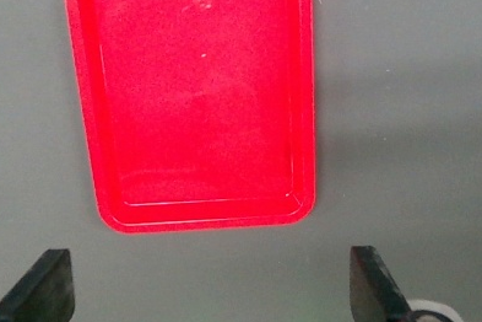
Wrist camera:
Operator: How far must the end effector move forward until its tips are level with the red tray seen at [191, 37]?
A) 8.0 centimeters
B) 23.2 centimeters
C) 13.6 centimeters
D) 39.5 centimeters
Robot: D)
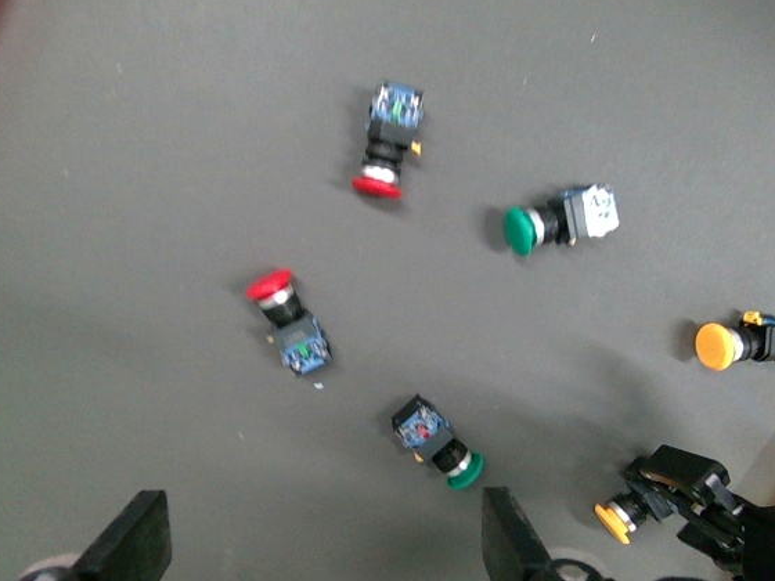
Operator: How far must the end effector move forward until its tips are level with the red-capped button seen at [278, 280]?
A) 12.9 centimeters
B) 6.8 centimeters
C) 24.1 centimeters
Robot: C)
